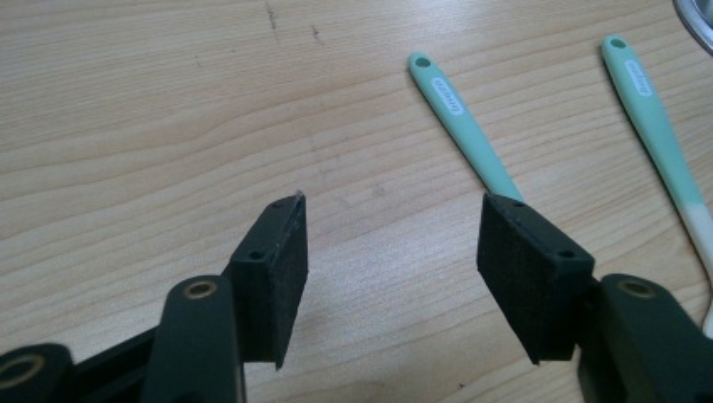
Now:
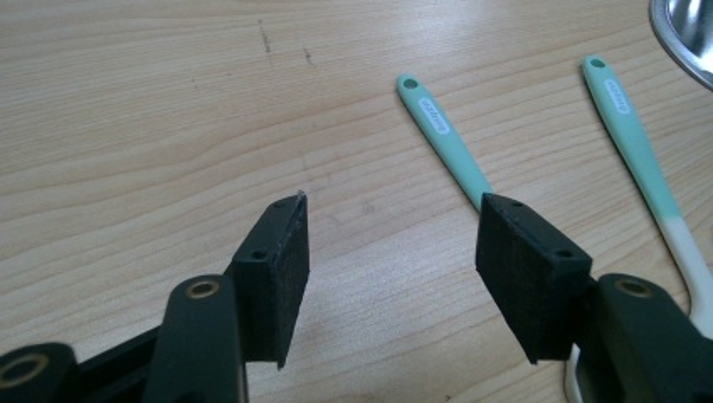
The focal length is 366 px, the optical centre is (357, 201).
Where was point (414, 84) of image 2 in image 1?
[426, 63]
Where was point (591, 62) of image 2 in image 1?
[611, 42]
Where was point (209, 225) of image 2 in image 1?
[214, 207]
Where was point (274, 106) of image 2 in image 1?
[281, 85]
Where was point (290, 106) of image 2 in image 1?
[297, 85]
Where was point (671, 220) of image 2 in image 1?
[693, 207]
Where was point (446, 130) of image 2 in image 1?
[460, 111]
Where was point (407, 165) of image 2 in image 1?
[419, 147]
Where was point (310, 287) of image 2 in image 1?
[318, 272]
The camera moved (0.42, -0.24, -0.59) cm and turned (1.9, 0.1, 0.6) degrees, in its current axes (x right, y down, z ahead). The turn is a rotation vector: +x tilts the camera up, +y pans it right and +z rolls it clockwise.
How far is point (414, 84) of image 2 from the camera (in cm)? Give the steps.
Same point in image 1: (426, 63)
Lens distortion: small
With the camera's turn undone = (426, 63) rotated by (-1.9, -0.1, -0.6) degrees = (423, 76)
Disparity in x = 423 − 414 = 9 px, too small to triangulate
Estimated depth ≈ 19.7 cm
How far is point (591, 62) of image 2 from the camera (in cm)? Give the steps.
Same point in image 1: (611, 42)
Lens distortion: small
With the camera's turn undone = (611, 42) rotated by (-1.9, -0.1, -0.6) degrees = (605, 54)
Disparity in x = 605 − 591 = 14 px
Pixels from centre = 605 − 357 = 248 px
Depth = (focal length × move right − pixels from centre × move ahead) / disparity = (366 × 0.42 − 248 × (-0.59)) / 14 = (153.72 − (-146.32)) / 14 = 300.04 / 14 = 21.4 cm
